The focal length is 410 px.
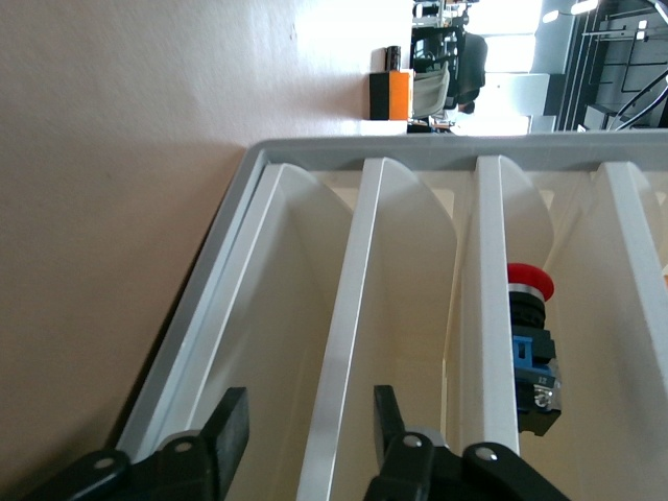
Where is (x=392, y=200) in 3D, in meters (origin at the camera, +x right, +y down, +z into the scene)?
(0.035, -0.034, 0.258)

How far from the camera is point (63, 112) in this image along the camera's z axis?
13.5cm

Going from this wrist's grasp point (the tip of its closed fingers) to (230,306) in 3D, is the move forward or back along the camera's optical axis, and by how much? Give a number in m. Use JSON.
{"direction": "forward", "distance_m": 0.037}

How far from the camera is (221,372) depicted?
0.634 ft

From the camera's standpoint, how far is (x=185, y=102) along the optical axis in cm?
19.7

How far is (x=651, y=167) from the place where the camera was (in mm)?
226

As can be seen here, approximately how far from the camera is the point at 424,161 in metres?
0.250

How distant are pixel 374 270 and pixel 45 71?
0.172 m

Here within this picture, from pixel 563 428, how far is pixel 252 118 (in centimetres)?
26.4

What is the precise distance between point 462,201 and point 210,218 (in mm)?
155

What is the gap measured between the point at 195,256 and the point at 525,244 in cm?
21.2

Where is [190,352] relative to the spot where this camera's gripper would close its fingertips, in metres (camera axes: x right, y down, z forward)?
(-0.057, -0.018, 0.021)

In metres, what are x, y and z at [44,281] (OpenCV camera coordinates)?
(-0.097, 0.009, 0.133)

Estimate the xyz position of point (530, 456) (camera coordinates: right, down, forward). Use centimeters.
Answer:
(10.5, 10.9, 21.7)

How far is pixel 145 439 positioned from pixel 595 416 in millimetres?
206

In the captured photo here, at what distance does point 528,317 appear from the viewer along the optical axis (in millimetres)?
198

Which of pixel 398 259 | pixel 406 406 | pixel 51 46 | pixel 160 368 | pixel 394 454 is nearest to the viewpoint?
pixel 394 454

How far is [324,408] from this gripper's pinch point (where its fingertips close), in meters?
0.005

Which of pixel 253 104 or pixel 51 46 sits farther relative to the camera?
pixel 253 104

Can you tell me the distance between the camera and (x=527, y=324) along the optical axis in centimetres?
19.6

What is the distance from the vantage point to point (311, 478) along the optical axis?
14.9 centimetres

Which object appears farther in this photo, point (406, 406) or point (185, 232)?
point (406, 406)

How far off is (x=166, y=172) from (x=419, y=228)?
0.160m

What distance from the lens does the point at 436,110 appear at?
5.694 ft

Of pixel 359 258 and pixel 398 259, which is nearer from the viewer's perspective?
pixel 359 258

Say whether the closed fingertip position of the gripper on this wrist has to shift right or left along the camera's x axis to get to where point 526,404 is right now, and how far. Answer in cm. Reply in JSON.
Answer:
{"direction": "right", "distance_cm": 9.0}

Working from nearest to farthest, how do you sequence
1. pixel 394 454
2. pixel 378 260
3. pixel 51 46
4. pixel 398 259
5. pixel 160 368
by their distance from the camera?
pixel 394 454, pixel 51 46, pixel 160 368, pixel 378 260, pixel 398 259
